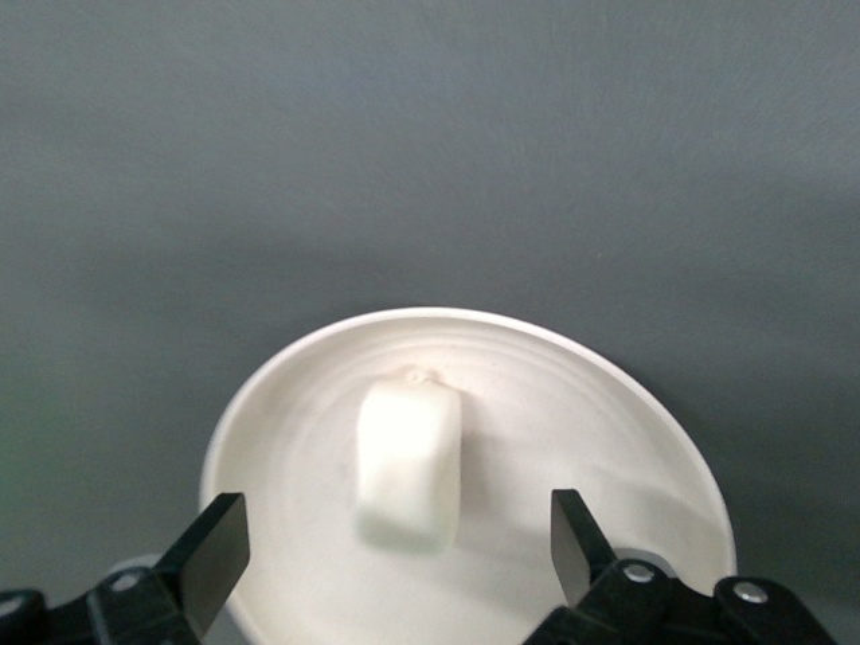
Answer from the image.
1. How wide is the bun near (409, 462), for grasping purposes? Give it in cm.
3.9 cm
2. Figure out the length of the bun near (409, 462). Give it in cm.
6.5 cm
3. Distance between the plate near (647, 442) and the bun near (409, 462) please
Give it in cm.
8.5 cm
